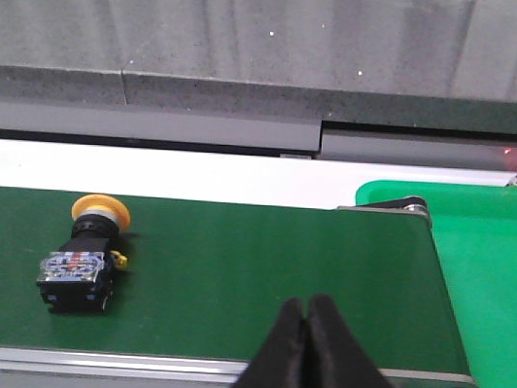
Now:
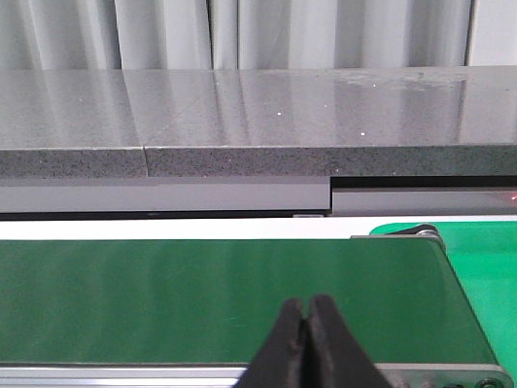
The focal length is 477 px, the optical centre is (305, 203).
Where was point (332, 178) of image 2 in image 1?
[324, 121]
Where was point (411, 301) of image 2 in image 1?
[393, 293]
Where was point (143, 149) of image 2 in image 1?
[121, 74]
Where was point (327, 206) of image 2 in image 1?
[315, 148]
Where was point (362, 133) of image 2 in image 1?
[360, 72]
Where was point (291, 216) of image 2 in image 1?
[277, 155]
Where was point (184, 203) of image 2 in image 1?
[165, 133]
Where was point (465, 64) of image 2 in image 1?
out of view
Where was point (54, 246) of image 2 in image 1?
[28, 195]
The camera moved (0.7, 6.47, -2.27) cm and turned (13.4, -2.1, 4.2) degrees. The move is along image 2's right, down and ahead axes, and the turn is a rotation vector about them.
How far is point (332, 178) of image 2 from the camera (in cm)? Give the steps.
Match in image 1: (324, 121)
Lens distortion: small
Without the rotation = (324, 121) rotated by (-13.4, 2.1, -4.2) degrees = (339, 231)
Parallax in y = 231 − 178 = 53 px
Pixels from centre = 231 − 203 = 28 px
Depth = (focal length × move down − pixels from centre × move ahead) ÷ parallax = (477 × 6.47 − 28 × (-2.27)) ÷ 53 = (3086.19 − (-63.56)) ÷ 53 = 3149.75 ÷ 53 = 59.4 cm
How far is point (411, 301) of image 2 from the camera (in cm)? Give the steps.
Match in image 1: (393, 293)
Lens distortion: small
Without the rotation = (393, 293) rotated by (-13.4, 2.1, -4.2) degrees = (430, 409)
Parallax in y = 409 − 301 = 108 px
Pixels from centre = 409 − 203 = 206 px
Depth = (focal length × move down − pixels from centre × move ahead) ÷ parallax = (477 × 6.47 − 206 × (-2.27)) ÷ 108 = (3086.19 − (-467.62)) ÷ 108 = 3553.81 ÷ 108 = 32.9 cm
